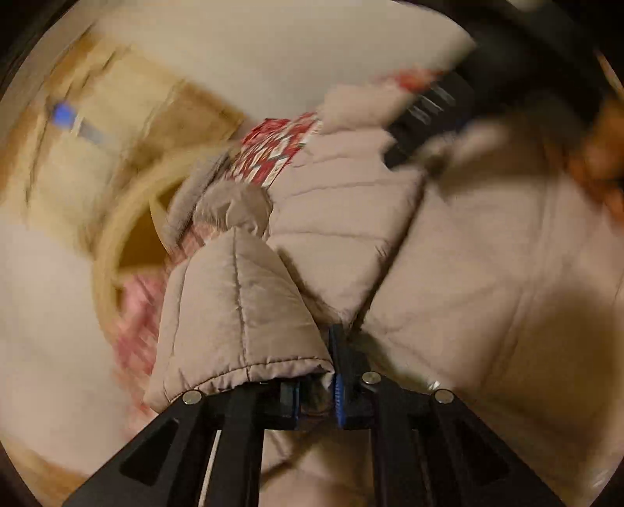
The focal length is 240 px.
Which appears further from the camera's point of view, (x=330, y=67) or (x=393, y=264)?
(x=330, y=67)

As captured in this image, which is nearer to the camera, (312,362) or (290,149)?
(312,362)

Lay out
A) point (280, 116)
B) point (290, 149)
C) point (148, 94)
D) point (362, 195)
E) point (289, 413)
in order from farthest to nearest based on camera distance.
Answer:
point (280, 116) > point (148, 94) > point (290, 149) > point (362, 195) > point (289, 413)

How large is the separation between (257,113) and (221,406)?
194.8 cm

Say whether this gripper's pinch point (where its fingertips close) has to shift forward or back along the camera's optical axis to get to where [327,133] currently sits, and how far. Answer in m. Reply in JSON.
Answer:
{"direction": "forward", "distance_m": 0.127}

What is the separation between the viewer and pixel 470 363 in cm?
7.5

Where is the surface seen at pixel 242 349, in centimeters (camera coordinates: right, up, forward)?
(-2.5, -2.9, 7.8)

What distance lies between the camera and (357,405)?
0.217ft

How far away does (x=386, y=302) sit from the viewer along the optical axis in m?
0.118

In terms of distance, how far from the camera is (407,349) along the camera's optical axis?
9.9 centimetres

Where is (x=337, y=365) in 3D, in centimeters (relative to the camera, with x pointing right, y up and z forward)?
(0.8, -3.7, 8.4)

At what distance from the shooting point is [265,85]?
1.466m

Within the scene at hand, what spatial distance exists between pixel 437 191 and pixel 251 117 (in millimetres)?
1849

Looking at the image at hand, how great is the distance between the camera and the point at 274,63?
126.6cm

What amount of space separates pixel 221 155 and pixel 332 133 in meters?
1.123

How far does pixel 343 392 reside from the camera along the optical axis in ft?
0.233

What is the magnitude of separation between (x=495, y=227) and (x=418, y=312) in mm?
54

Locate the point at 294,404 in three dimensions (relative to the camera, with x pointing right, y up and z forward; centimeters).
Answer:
(-0.7, -4.4, 6.8)

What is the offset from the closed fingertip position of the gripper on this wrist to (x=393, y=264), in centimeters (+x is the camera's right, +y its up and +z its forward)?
(4.5, 3.6, 0.1)

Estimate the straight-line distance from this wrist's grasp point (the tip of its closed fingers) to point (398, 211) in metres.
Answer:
0.086

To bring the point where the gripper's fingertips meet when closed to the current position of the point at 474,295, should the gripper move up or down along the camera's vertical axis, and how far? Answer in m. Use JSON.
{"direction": "up", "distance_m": 0.023}

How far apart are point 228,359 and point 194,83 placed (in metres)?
1.957

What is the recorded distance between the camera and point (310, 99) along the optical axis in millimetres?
1567

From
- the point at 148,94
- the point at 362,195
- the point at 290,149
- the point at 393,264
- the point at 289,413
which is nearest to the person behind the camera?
the point at 289,413

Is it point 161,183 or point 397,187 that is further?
point 161,183

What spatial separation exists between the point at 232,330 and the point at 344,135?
0.230 m

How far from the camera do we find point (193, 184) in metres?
1.116
